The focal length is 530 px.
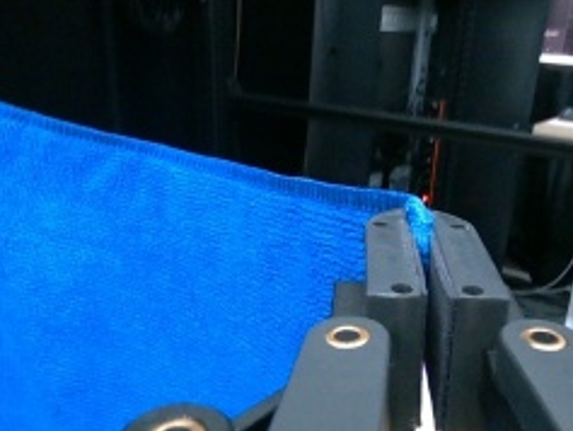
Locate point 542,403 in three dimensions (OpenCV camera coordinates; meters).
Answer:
(0.028, 0.021, 0.054)

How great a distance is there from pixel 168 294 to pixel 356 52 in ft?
5.19

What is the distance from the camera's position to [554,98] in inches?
71.53

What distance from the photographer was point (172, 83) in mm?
1541

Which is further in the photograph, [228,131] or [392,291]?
[228,131]

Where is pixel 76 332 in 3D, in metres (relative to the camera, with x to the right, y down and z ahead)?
(-0.077, 0.044, 0.207)

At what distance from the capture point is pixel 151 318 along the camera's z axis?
19.1 cm

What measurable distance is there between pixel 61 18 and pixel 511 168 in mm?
1219

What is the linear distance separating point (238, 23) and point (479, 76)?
2.753ft

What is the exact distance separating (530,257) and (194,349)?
2038mm

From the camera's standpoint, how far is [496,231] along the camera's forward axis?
157.0 centimetres

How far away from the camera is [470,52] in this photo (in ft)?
6.15

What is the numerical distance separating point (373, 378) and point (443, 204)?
2.14m

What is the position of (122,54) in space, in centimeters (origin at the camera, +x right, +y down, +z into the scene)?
(-40.4, -40.3, 142.0)

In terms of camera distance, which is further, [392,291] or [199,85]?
[199,85]

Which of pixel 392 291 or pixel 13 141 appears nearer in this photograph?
pixel 392 291

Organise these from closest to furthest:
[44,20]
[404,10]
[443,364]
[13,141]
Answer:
[443,364] → [13,141] → [44,20] → [404,10]

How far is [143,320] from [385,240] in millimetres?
123

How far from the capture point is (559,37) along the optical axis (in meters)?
1.38

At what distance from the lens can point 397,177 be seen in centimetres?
202.2

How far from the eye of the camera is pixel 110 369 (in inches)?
7.96

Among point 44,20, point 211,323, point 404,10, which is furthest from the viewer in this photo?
point 404,10

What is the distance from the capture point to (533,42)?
1.37 metres
